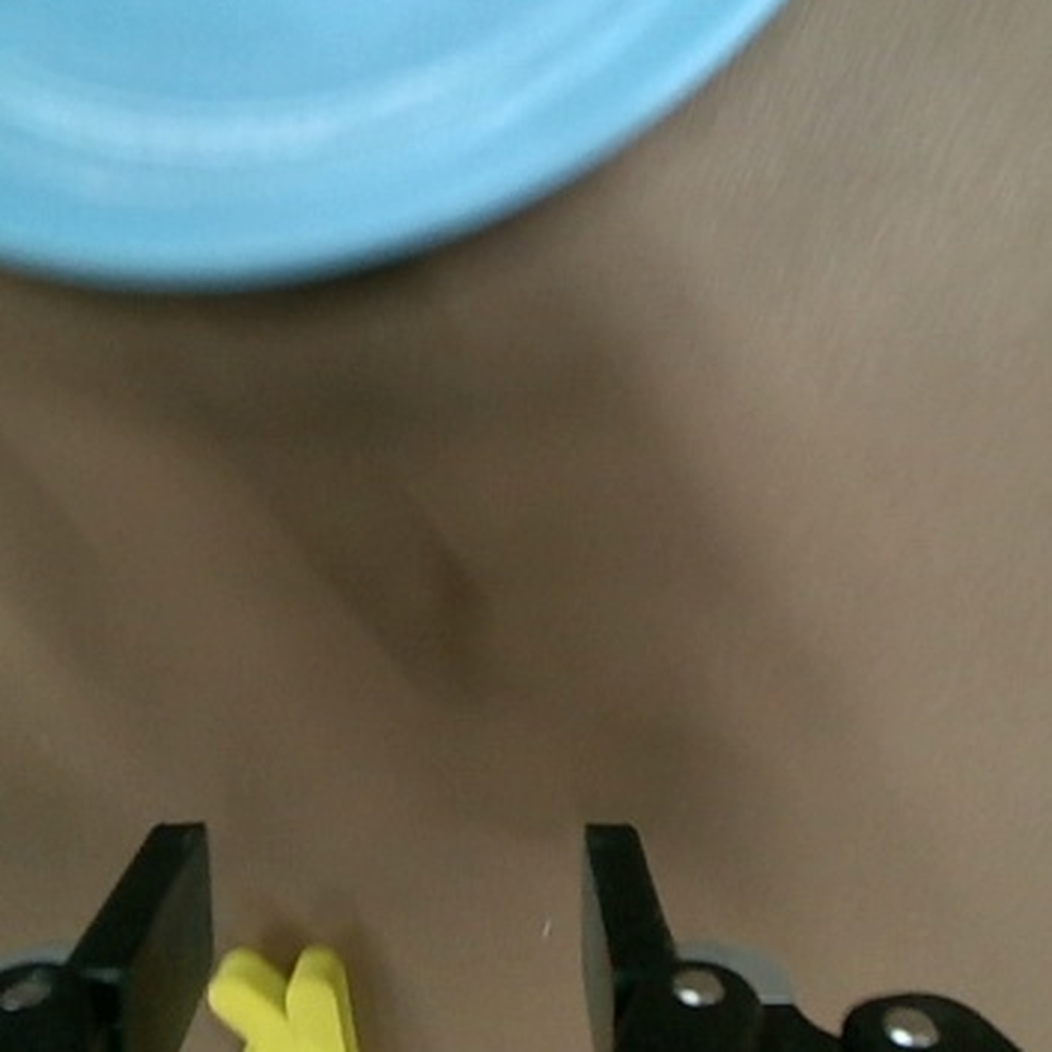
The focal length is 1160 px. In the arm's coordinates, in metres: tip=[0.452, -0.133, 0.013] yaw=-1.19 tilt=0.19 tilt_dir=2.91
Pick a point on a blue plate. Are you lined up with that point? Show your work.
Blue plate: pixel (314, 49)
Where the gripper would land: (418, 792)
Offset right in the picture ≈ -0.010 m
Offset up in the picture ≈ 0.115 m
Picture right, in the arm's axes = (cos(yaw), sin(yaw)) = (cos(-1.19), sin(-1.19)) = (0.372, -0.928)
Picture up, in the arm's axes = (-sin(yaw), cos(yaw)) = (0.928, 0.372)
Move = offset right · picture right + offset up · picture up = -0.010 · (0.372, -0.928) + 0.115 · (0.928, 0.372) = (0.103, 0.052) m
Goal = tip + move = (0.452, -0.133) + (0.103, 0.052) = (0.555, -0.081) m
Distance to move = √(0.103² + 0.052²) = 0.115 m
Lined up (within 0.02 m)? 0.115 ≥ 0.02, so no
